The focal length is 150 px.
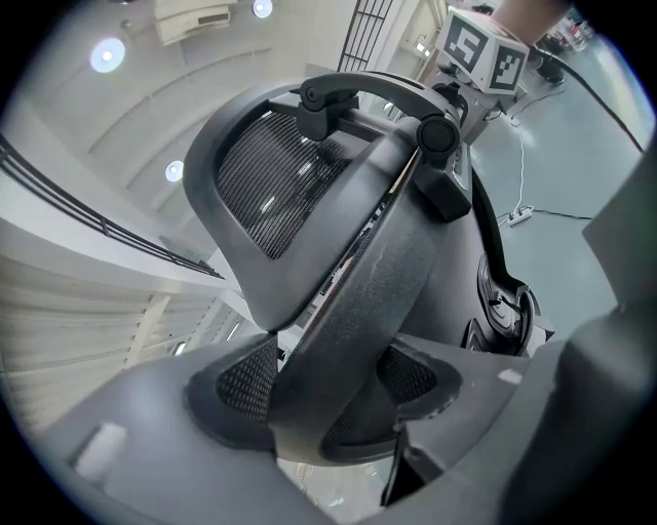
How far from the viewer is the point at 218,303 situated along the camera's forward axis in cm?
279.2

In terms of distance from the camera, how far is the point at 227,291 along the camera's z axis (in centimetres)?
262.2
